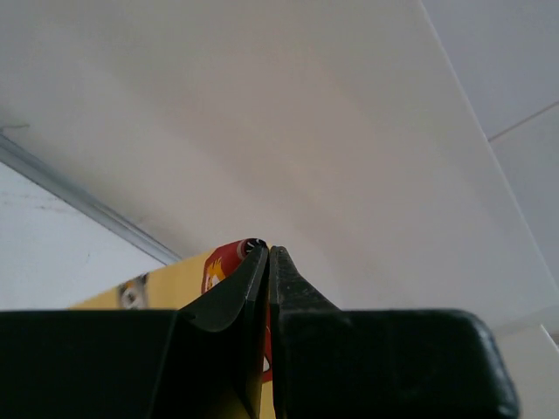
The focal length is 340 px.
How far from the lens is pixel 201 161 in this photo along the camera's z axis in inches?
21.20

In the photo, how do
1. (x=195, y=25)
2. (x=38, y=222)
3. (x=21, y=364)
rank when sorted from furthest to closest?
(x=38, y=222) > (x=195, y=25) > (x=21, y=364)

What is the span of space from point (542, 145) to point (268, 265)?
0.595 m

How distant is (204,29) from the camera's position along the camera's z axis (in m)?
0.415

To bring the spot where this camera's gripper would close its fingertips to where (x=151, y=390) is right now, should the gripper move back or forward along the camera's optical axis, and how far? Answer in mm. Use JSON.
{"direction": "back", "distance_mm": 117}

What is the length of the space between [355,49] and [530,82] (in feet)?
0.857

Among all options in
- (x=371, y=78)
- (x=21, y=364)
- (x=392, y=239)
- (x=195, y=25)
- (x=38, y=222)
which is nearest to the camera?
(x=21, y=364)

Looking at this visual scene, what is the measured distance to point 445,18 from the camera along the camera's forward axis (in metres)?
0.421

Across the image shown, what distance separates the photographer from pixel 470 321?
3.3cm

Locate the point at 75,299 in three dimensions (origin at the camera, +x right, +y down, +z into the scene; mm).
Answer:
(-290, 120, 475)

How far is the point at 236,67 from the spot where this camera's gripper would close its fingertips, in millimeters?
364

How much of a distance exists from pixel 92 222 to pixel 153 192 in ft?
0.357

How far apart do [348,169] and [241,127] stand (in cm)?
18.1

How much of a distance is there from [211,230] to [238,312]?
0.568 meters

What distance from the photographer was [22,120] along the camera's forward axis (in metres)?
0.494

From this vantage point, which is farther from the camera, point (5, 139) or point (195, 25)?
point (5, 139)

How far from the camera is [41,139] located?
20.22 inches

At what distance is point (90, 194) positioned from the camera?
58.0cm

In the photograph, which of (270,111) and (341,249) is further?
(341,249)

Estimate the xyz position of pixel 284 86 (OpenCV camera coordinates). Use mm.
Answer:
(3, -172, 460)

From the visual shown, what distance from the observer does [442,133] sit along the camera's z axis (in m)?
0.508

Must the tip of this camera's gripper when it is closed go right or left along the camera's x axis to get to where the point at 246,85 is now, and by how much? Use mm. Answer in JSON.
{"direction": "left", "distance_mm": 42}

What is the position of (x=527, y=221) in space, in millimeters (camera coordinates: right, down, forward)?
(462, 12, 635)

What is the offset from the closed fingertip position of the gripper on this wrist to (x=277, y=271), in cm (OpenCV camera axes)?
(0.4, 0.2, -4.1)

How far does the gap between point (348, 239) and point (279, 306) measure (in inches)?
22.92

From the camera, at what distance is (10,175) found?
0.493m
